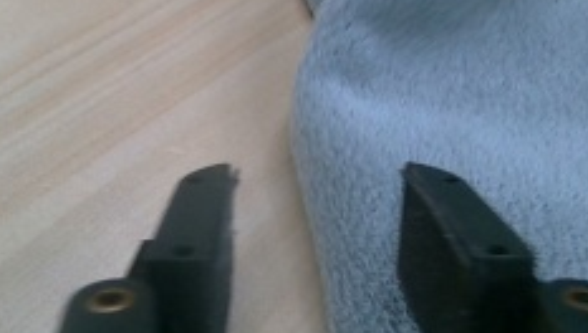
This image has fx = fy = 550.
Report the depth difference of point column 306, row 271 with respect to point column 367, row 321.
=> approx. 40 millimetres
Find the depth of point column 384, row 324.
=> approx. 107 millimetres
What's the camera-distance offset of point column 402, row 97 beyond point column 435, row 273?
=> approx. 83 millimetres
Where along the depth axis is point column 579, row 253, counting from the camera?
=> approx. 147 millimetres
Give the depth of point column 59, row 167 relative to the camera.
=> approx. 141 millimetres
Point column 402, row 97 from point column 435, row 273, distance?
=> approx. 92 millimetres
